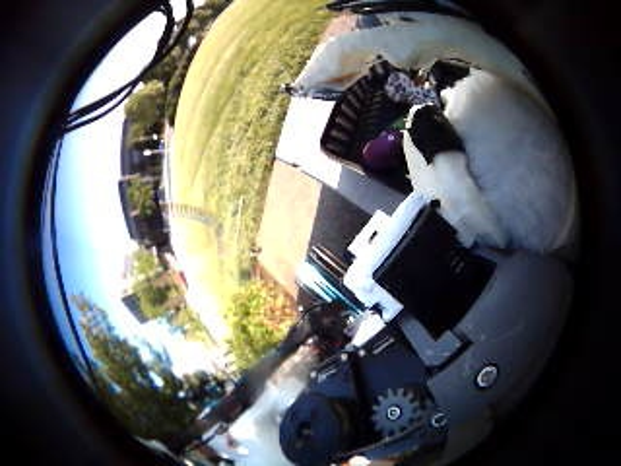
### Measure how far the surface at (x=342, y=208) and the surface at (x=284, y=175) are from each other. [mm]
About 674 millimetres

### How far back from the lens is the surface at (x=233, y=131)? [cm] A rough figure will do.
About 168 centimetres

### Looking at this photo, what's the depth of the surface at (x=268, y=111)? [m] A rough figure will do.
About 1.23 metres

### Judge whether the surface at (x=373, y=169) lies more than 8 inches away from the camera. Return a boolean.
True

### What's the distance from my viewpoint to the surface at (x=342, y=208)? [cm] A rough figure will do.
About 109 centimetres

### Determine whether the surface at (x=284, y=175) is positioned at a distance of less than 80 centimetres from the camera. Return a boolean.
False

